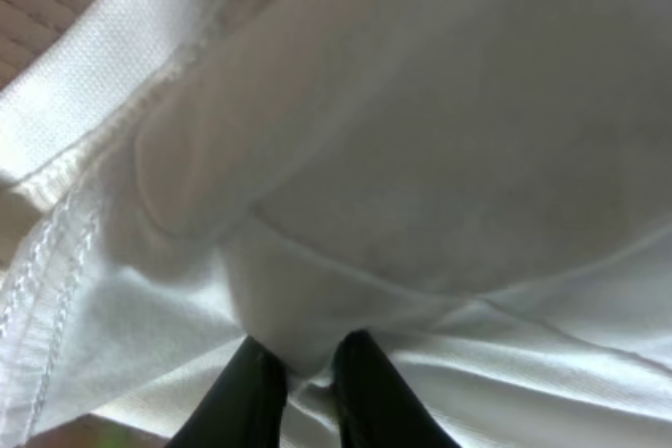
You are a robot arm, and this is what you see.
(1) To center the gripper's aim on the white fabric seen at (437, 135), which vertical direction in the camera picture?
Solution: up
(2) Is the white fabric on the left or right of the gripper as seen in the photo?
Solution: right
(3) In this picture, how far from the camera is the white fabric?
Solution: 6.3 cm
